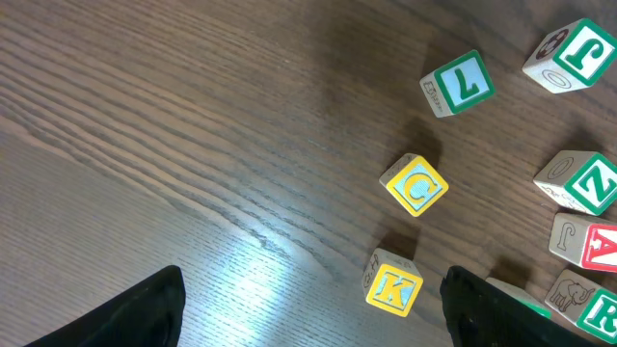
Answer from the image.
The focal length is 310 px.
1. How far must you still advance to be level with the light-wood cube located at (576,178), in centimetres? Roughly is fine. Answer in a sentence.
In the pointing direction, the distance still to close between the jaws and the light-wood cube located at (576,178) is 10 centimetres.
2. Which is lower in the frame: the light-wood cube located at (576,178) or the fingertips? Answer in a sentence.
In the frame, the fingertips appear lower than the light-wood cube located at (576,178).
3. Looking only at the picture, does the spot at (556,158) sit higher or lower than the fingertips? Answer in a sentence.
In the picture, the spot at (556,158) appears higher than the fingertips.
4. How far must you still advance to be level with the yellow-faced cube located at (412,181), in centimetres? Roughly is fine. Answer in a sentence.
In the pointing direction, the distance still to close between the jaws and the yellow-faced cube located at (412,181) is 11 centimetres.
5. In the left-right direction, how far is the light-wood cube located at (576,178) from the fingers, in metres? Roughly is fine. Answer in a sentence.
The off-center distance of the light-wood cube located at (576,178) from the gripper centerline is 0.17 metres to the right.
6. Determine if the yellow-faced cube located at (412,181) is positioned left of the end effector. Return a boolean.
false
